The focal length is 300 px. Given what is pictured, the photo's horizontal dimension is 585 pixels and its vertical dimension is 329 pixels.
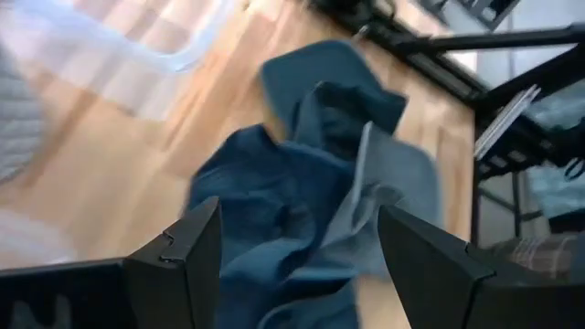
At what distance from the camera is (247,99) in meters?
0.42

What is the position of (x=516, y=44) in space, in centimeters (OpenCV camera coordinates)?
(37.1, -20.4, 48.8)

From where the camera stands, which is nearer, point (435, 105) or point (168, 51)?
point (168, 51)

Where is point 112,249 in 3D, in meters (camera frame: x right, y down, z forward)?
(-0.183, 0.083, 0.295)

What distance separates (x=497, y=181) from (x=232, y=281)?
2303mm

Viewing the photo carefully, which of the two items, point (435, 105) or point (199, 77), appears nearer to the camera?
point (199, 77)

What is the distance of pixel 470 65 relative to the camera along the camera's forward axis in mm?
667

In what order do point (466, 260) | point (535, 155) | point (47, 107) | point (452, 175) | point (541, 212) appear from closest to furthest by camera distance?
point (466, 260), point (47, 107), point (452, 175), point (535, 155), point (541, 212)

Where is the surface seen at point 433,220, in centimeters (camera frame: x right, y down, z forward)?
(19.9, 7.7, 42.2)

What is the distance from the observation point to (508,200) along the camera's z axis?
2.04 meters

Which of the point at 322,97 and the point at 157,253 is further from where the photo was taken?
the point at 322,97

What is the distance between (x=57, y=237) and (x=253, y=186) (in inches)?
7.73

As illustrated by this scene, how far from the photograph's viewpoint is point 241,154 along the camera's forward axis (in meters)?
0.35

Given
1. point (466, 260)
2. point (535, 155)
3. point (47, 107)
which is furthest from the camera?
point (535, 155)

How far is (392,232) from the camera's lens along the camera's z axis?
0.09m

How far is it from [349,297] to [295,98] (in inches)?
10.83

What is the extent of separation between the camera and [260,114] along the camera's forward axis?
0.42m

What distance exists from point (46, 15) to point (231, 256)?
34.4 cm

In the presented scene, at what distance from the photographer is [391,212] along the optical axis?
0.09m

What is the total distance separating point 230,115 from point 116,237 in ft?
0.65

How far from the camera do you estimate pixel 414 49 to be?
21.72 inches

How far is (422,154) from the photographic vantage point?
0.46 metres

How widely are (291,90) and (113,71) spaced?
228mm
